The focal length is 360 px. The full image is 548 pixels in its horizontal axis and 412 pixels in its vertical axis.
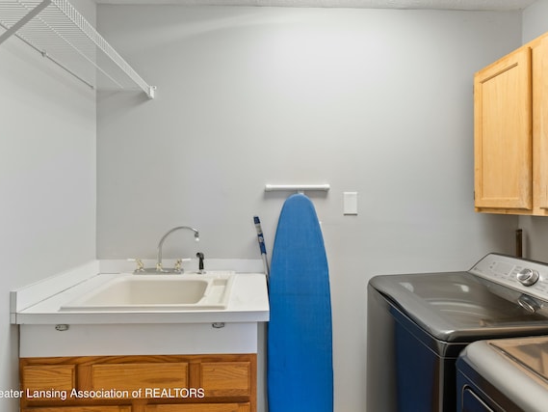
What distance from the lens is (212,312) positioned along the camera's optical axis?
132 centimetres

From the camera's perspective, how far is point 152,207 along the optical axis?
1955 millimetres

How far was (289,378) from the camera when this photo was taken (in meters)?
1.82

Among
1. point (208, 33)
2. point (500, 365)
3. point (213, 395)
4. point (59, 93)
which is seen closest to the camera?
point (500, 365)

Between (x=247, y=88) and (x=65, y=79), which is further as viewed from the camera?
(x=247, y=88)

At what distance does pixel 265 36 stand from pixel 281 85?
0.94 ft

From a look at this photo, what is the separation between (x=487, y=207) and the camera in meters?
1.84

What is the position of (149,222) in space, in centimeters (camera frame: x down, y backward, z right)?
(9, -195, -69)

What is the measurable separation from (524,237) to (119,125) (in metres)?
2.33

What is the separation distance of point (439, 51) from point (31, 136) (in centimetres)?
208

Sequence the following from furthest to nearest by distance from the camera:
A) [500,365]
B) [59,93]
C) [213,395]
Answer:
1. [59,93]
2. [213,395]
3. [500,365]

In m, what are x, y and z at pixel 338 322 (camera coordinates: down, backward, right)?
(0.65, -2.00, 0.36)

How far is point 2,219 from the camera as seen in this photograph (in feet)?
3.94

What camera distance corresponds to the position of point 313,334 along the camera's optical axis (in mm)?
1858

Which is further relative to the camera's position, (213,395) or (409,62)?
(409,62)

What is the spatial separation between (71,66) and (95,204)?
71cm

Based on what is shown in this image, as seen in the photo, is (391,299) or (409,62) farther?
(409,62)

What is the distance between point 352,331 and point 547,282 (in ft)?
3.10

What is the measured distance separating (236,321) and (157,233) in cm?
85

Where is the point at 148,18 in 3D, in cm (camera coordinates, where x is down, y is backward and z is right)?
(-103, -194, -69)

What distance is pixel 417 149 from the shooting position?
2.02m

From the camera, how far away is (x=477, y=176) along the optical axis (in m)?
1.89

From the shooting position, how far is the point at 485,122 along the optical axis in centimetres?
182
